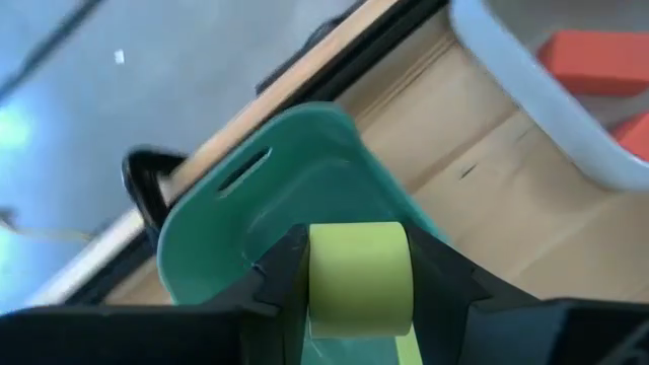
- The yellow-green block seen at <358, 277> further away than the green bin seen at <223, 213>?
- nope
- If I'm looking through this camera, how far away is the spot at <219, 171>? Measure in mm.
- approx. 190 mm
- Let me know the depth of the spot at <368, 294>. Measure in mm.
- approx. 81 mm
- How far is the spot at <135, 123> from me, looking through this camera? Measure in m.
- approx. 1.274 m
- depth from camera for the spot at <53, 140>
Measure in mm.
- approx. 1354 mm
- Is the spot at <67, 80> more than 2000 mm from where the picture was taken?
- nope
